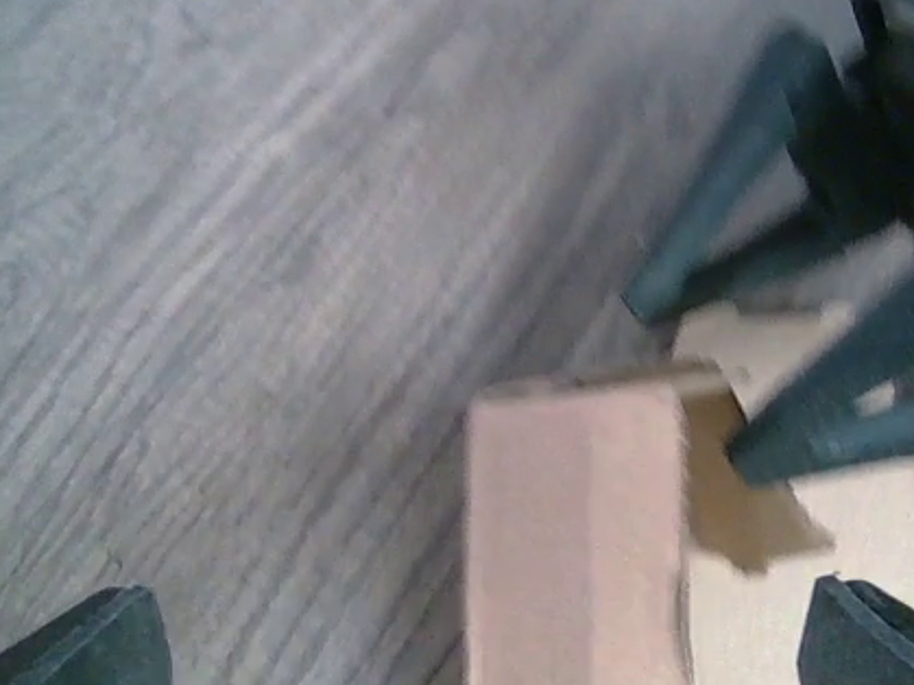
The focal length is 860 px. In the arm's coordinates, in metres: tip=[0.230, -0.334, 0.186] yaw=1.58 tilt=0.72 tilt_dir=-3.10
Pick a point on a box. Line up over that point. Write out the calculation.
Box: at (638, 583)
Spot straight below the gripper: (496, 608)
Offset right in the picture ≈ 0.026 m
Offset up in the picture ≈ 0.005 m
Picture right, in the arm's axes = (cos(yaw), sin(yaw)) = (cos(1.58), sin(1.58)) = (-0.009, 1.000)
Picture up, in the arm's axes = (-sin(yaw), cos(yaw)) = (-1.000, -0.009)
Move = offset right · picture right + offset up · picture up = 0.026 · (-0.009, 1.000) + 0.005 · (-1.000, -0.009) = (-0.005, 0.026) m
New position = tip + move = (0.230, -0.334) + (-0.005, 0.026) = (0.225, -0.308) m
Distance to move = √((-0.005)² + 0.026²) = 0.026 m
Lined up before moving (within 0.02 m)? 0.026 ≥ 0.02, so no
